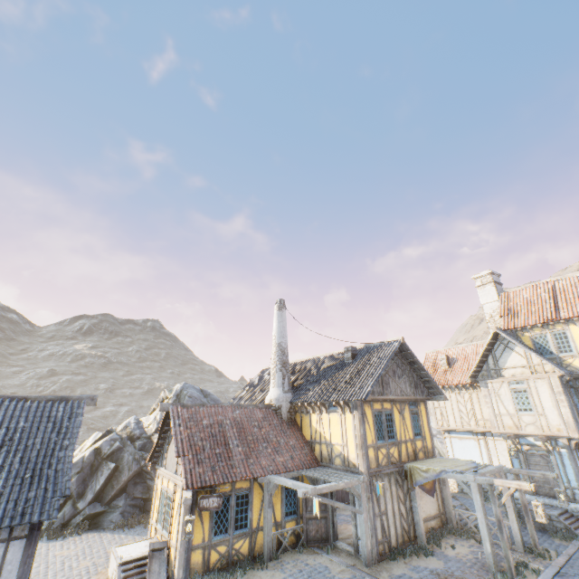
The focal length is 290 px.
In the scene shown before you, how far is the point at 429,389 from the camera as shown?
16.4 m

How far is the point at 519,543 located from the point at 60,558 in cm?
1891

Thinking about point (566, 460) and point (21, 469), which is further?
point (566, 460)

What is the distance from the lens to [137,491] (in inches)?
654

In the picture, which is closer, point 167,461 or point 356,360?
point 167,461

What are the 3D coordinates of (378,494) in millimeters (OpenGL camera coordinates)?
(3554, -8173, -11547)

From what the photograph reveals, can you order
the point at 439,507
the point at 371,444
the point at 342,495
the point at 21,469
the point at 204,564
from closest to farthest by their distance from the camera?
the point at 21,469 < the point at 204,564 < the point at 371,444 < the point at 439,507 < the point at 342,495

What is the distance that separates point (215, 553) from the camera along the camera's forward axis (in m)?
10.7

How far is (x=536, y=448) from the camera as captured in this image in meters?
15.8

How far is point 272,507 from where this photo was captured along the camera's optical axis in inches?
488

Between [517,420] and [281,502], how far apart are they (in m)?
14.2

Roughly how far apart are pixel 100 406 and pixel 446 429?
59.7 metres

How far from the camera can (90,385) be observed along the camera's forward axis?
63781 mm

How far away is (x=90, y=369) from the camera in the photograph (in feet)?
241

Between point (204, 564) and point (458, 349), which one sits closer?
point (204, 564)

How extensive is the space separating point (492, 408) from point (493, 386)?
1301 mm

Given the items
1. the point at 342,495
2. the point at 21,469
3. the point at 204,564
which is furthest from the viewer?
the point at 342,495

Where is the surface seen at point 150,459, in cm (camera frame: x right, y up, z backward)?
(-662, -808, -1380)

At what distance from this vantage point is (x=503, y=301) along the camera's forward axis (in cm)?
1992

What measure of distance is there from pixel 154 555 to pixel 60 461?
5111mm

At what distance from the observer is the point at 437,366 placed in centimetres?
2336

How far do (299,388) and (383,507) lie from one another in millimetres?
6669

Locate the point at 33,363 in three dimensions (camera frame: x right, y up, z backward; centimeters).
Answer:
(-6174, -1775, -6969)
